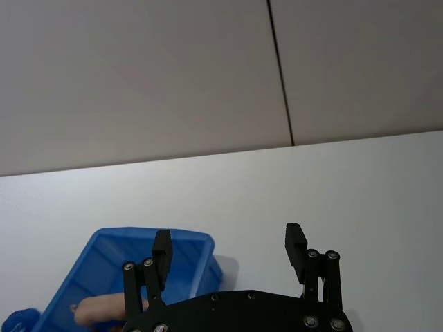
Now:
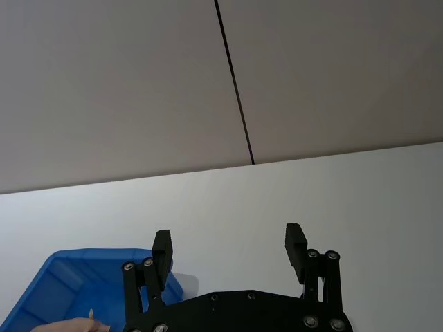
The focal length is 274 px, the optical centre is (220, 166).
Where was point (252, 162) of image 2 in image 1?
[293, 144]
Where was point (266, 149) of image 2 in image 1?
[308, 129]
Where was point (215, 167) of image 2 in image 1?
[253, 148]
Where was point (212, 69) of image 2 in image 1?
[255, 44]
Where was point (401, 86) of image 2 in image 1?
out of view
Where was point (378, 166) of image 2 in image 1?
[438, 149]
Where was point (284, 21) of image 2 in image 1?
out of view
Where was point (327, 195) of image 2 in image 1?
[377, 180]
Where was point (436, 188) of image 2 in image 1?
out of view
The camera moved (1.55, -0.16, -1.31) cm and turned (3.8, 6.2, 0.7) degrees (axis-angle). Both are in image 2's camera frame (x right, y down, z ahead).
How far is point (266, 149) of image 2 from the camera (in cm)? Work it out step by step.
In image 1: (308, 129)
Lens distortion: small
Corrected for the turn = (308, 129) rotated by (-3.8, -6.2, -0.7) degrees = (275, 147)
Shift in x = 275 − 266 = 9 px, too small to triangulate
Estimated depth ≈ 48.4 cm
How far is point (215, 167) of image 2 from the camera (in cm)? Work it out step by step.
In image 1: (253, 148)
Lens distortion: small
Corrected for the turn = (253, 148) rotated by (-3.8, -6.2, -0.7) degrees = (223, 166)
Shift in x = 223 − 215 = 8 px, too small to triangulate
Estimated depth ≈ 52.5 cm
